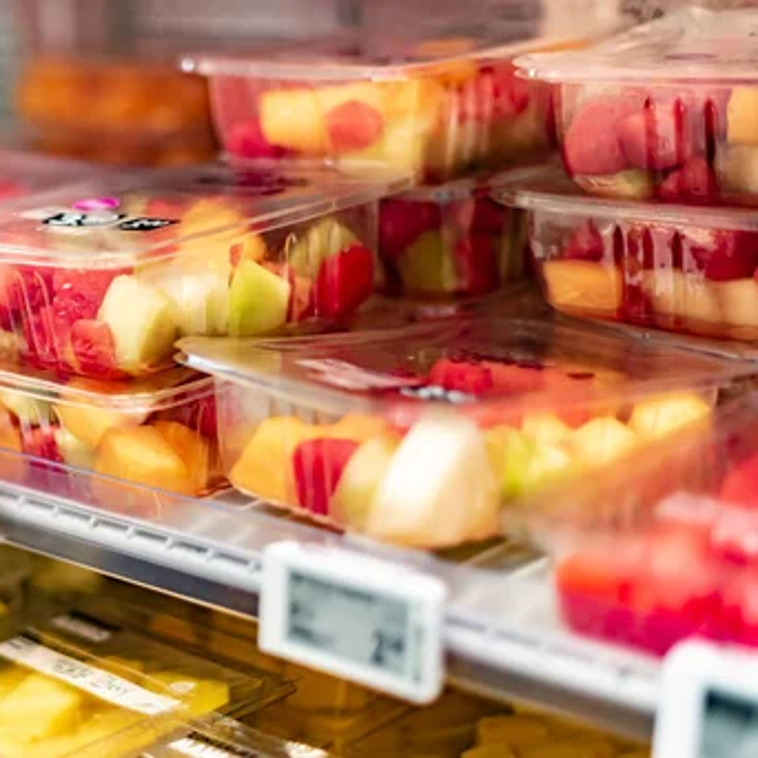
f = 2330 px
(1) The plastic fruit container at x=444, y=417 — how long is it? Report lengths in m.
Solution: It measures roughly 0.174 m.
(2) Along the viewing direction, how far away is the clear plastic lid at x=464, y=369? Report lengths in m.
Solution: Its depth is about 0.777 m.
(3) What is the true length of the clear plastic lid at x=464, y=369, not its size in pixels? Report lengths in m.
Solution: I make the clear plastic lid at x=464, y=369 about 0.191 m.
